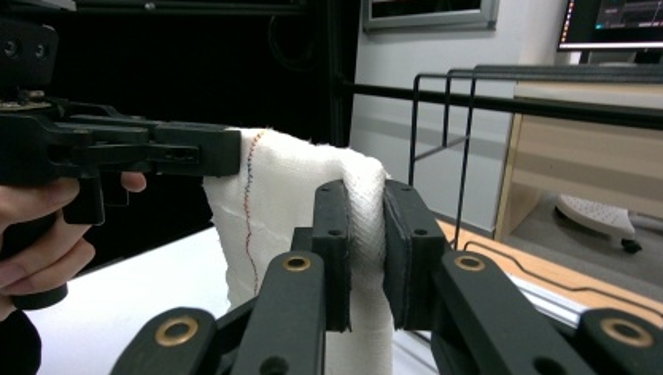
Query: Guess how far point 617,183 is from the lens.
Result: 118.8 centimetres.
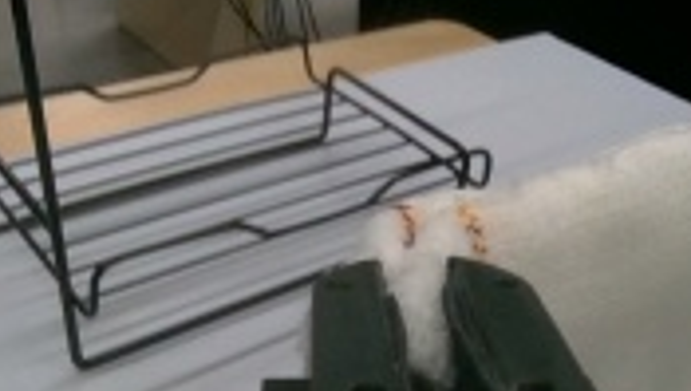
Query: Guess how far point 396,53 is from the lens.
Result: 66.0 centimetres.
